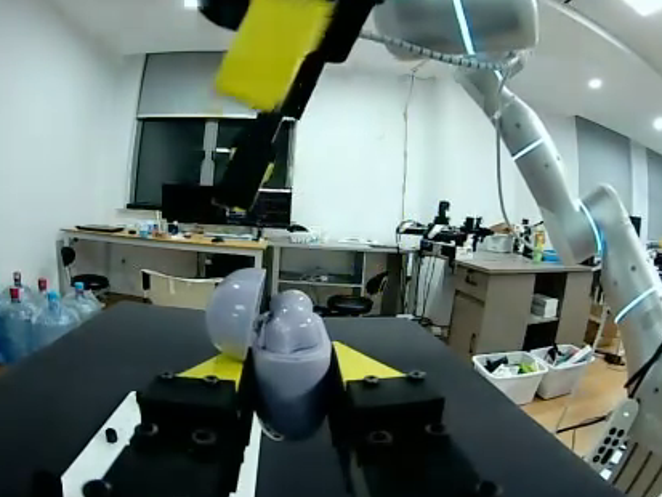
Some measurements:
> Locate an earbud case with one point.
[290, 374]
